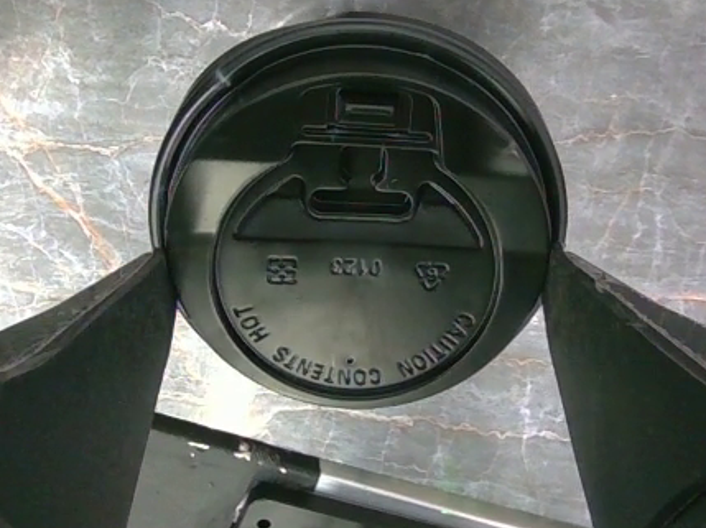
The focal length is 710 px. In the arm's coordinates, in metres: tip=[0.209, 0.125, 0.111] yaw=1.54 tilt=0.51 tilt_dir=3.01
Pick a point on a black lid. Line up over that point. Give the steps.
Black lid: at (356, 188)
Going straight down, the gripper lands at: (357, 266)
Gap right in the image ≈ -0.001 m
Gap up in the image ≈ 0.019 m
Image right, in the arm's axes = (cos(yaw), sin(yaw)) = (cos(1.54), sin(1.54)) = (0.031, 1.000)
Image up, in the arm's axes = (-sin(yaw), cos(yaw)) = (-1.000, 0.031)
Move = gap right * image right + gap up * image up = -0.001 * (0.031, 1.000) + 0.019 * (-1.000, 0.031) = (-0.019, 0.000) m
Target = tip + move = (0.209, 0.125) + (-0.019, 0.000) = (0.190, 0.125) m
Length of the move = sqrt((-0.019)^2 + 0.000^2) = 0.019 m
Already lined up (within 0.02 m)? 0.019 < 0.02, so yes
